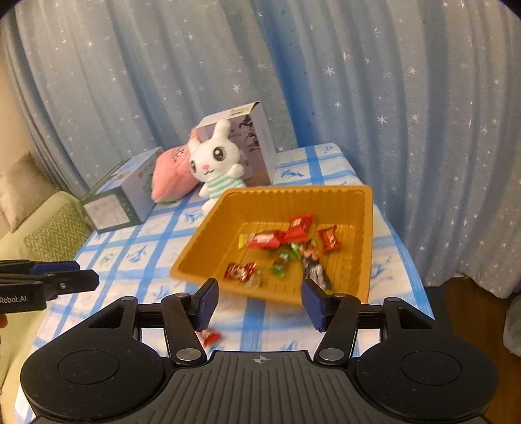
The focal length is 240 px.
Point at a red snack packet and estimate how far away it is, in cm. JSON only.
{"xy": [330, 240], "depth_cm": 36.6}
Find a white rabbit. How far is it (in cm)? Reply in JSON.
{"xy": [214, 159], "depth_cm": 47.7}
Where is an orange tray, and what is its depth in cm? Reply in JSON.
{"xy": [256, 209], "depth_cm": 46.0}
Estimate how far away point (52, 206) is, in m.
1.08
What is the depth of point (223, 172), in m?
0.49
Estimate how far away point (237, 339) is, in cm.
30.5
